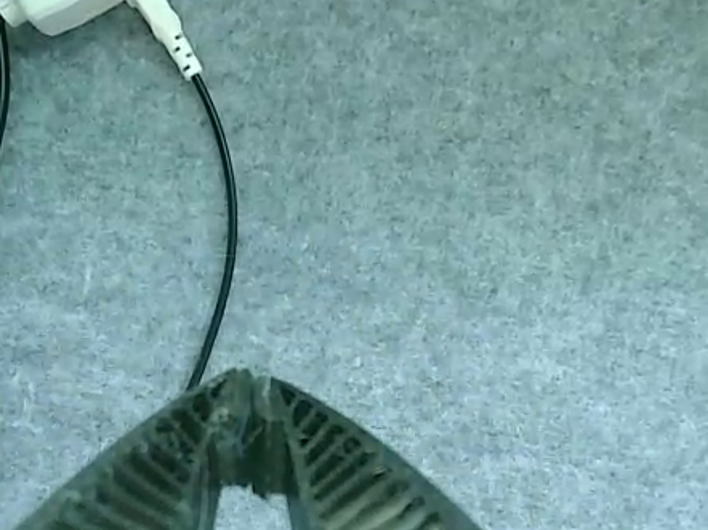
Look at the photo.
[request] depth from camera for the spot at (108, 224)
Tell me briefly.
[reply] The distance between the lens and the spot at (108, 224) is 26.6 cm.
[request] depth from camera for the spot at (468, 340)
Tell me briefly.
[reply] The distance between the lens and the spot at (468, 340) is 28.4 cm.
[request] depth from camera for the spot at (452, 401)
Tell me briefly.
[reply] The distance between the lens and the spot at (452, 401) is 28.2 cm.
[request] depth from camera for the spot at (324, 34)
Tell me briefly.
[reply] The distance between the lens and the spot at (324, 34) is 27.9 cm.
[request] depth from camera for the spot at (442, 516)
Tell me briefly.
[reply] The distance between the lens and the spot at (442, 516) is 9.6 cm.
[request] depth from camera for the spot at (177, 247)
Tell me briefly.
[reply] The distance between the lens and the spot at (177, 247) is 26.9 cm.
